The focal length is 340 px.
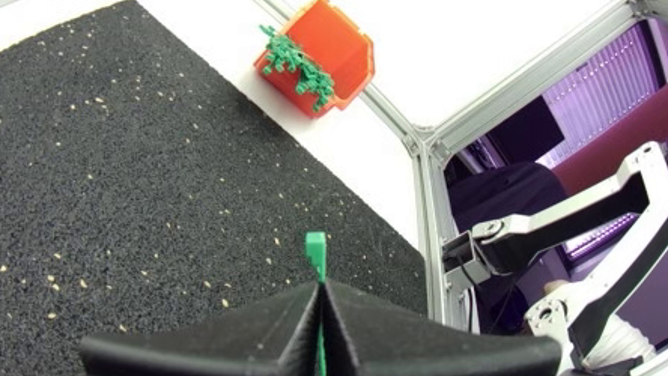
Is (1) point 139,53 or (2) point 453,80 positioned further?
(2) point 453,80

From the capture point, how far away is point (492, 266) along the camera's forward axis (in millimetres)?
471

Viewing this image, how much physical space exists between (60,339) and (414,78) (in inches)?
31.30

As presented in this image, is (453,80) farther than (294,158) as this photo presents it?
Yes

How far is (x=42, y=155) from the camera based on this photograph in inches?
7.14

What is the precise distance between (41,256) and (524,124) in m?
2.108

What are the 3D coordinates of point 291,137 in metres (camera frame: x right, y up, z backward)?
(-0.055, 0.066, -0.437)

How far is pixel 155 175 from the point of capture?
10.07 inches

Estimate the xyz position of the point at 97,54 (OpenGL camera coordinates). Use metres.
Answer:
(-0.234, 0.135, -0.261)

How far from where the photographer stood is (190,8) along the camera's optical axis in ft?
1.480

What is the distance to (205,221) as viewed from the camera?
0.271m

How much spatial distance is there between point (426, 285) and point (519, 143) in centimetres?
170.8

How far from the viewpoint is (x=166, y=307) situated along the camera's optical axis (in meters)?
0.206

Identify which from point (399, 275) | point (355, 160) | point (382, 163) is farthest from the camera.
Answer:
point (382, 163)

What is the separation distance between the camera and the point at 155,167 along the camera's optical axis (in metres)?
0.260

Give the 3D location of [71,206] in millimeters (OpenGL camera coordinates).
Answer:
(-182, -12, -186)

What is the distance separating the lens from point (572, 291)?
28.8cm

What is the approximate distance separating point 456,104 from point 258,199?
0.622m

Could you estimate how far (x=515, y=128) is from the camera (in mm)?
1784

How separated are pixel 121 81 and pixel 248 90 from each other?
0.197 metres

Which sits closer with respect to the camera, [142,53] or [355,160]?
[142,53]

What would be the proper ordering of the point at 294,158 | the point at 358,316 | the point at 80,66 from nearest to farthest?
the point at 358,316 < the point at 80,66 < the point at 294,158

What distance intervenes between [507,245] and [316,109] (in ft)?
1.077
